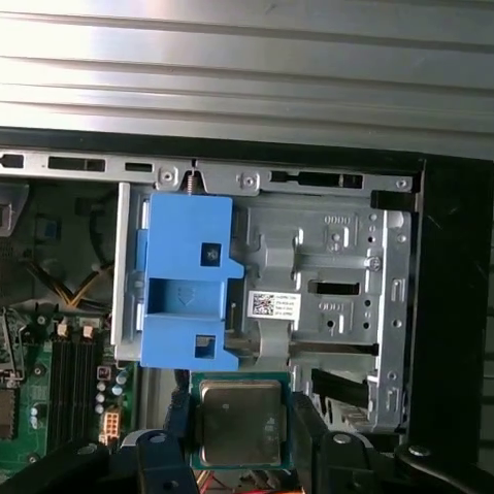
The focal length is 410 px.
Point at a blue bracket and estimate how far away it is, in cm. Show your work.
Pixel: (188, 265)
Edge pixels: (186, 369), (193, 195)
Apparent size = √((193 - 186)² + (369 - 195)²) = 174 px
Actual size ≈ 8.1 cm
Depth = focal length · actual size / apparent size = 410 · 8.1 / 174 = 19.1 cm
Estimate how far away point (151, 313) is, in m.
0.190
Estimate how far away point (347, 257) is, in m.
0.200
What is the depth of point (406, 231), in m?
0.194
